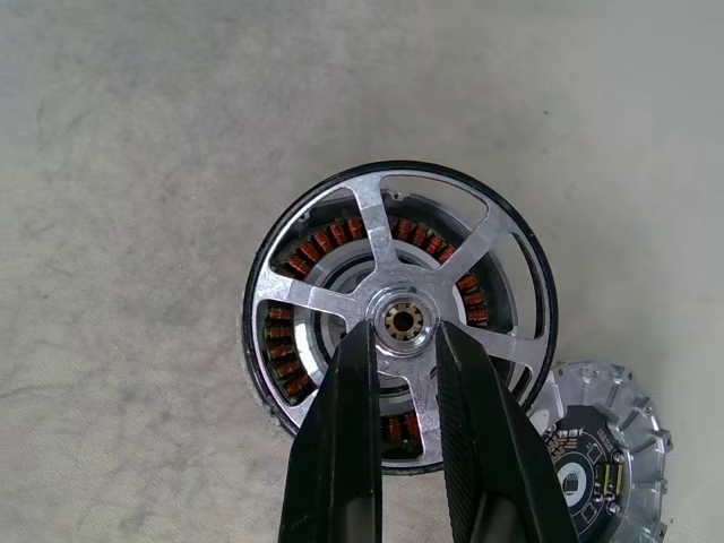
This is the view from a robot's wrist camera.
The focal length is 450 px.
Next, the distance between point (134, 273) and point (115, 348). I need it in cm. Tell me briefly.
Looks like 2.8 centimeters.
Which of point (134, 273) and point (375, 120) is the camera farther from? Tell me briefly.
point (375, 120)
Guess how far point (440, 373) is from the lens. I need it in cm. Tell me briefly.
The depth is 8.8 centimeters.
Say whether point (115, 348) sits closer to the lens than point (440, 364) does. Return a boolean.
false
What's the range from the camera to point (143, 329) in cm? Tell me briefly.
Estimated at 15.9 centimeters.
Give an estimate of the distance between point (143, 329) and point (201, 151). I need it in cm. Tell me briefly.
About 7.3 centimeters apart.
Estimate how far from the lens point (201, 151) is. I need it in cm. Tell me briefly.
Its depth is about 17.9 centimeters.
